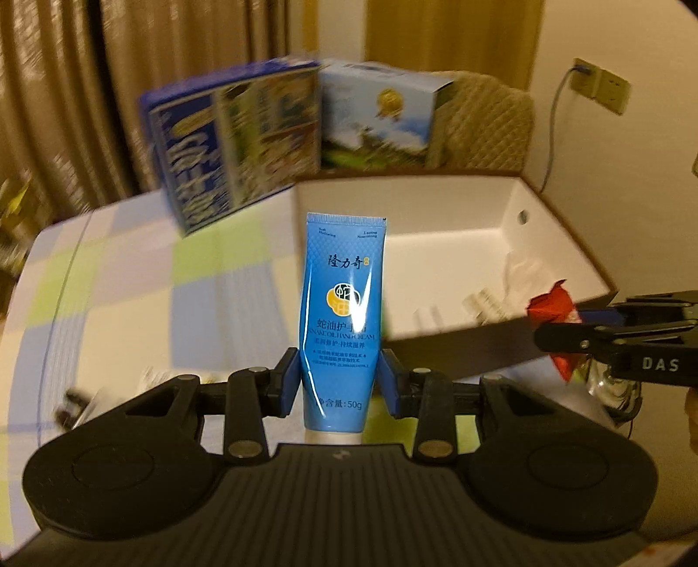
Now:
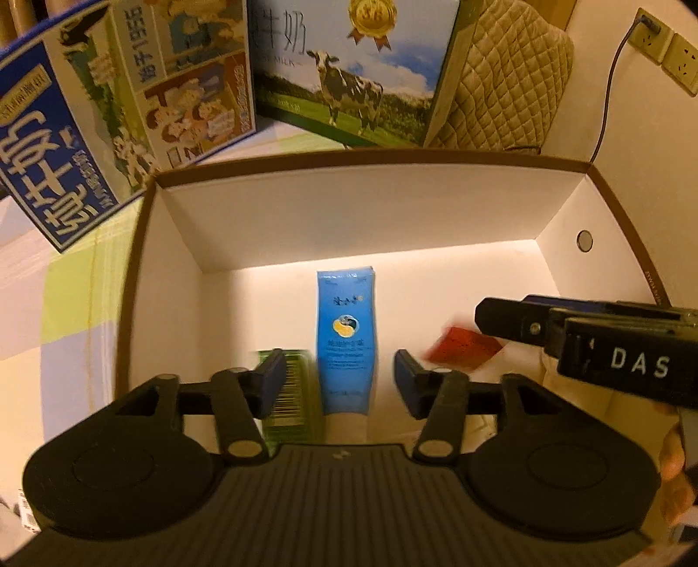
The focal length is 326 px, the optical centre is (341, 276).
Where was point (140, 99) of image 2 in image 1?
[258, 143]
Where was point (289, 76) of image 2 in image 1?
[340, 139]
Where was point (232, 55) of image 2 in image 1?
[309, 124]
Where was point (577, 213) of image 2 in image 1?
[517, 204]
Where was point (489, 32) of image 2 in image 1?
[466, 102]
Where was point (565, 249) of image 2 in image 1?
[515, 228]
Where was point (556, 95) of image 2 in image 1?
[522, 142]
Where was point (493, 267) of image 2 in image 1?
[470, 243]
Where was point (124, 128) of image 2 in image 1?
[246, 160]
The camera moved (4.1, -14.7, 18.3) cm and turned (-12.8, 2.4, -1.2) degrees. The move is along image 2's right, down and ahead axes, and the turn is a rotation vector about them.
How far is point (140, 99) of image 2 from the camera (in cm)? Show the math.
In image 1: (258, 143)
Lens distortion: too large to triangulate
Depth ≈ 22.3 cm
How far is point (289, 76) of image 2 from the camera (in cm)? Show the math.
In image 1: (340, 139)
Lens distortion: too large to triangulate
Depth ≈ 31.5 cm
